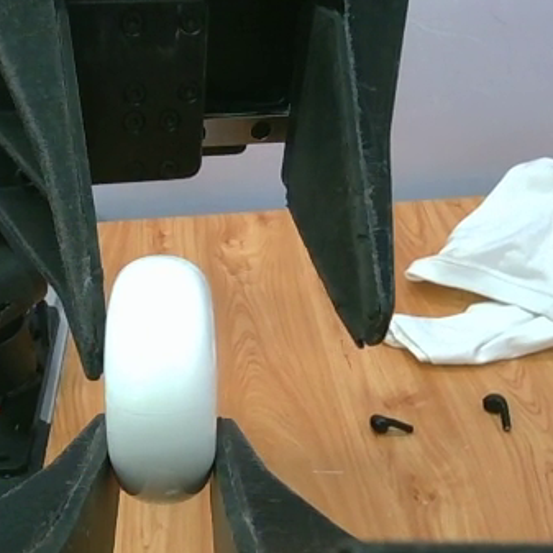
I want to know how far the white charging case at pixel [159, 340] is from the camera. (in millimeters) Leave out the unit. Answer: 111
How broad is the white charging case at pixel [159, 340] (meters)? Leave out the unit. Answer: 0.019
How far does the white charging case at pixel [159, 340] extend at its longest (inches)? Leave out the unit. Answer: 1.8
